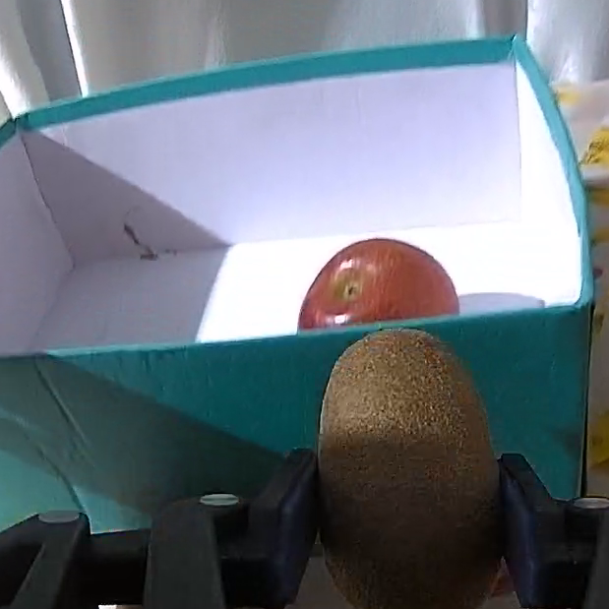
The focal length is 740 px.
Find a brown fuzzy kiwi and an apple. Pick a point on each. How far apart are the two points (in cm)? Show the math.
Brown fuzzy kiwi: pixel (412, 525), depth ≈ 11.2 cm
Apple: pixel (369, 281), depth ≈ 29.4 cm
Gap in the image plane ≈ 4.3 cm
Depth gap = 29.4 − 11.2 = 18.2 cm
Straight-line distance = √(gap in the image plane² + depth gap²) = √(4.3² + 18.2²) = 18.7 cm
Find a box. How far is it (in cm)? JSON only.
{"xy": [100, 285], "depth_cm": 41.2}
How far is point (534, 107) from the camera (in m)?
0.306
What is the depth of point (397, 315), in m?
0.288
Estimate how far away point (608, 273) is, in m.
0.363
